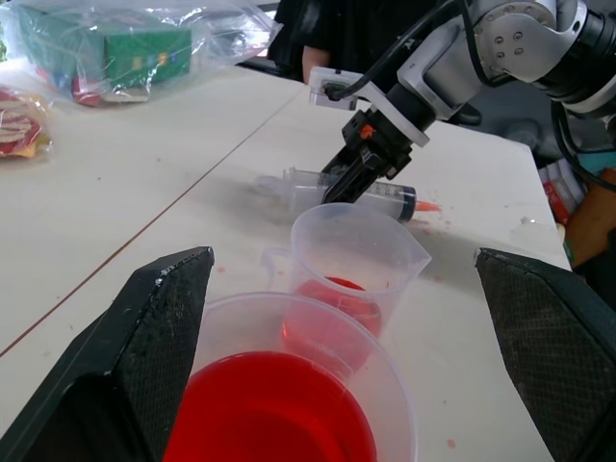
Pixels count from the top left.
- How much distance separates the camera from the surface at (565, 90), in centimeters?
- 27.4 centimeters
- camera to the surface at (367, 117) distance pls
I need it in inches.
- 12.5 inches
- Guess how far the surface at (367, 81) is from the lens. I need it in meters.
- 0.303 meters
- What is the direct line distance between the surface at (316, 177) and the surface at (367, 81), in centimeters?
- 9.8 centimeters
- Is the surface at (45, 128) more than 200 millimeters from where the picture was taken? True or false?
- true
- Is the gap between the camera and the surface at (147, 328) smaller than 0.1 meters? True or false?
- true
